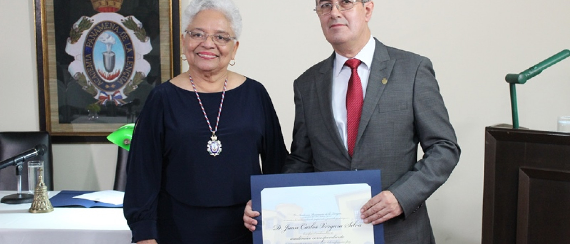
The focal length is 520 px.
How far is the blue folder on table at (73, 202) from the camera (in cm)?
272.5
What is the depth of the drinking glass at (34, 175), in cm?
270.9
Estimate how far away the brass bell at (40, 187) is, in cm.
254.9
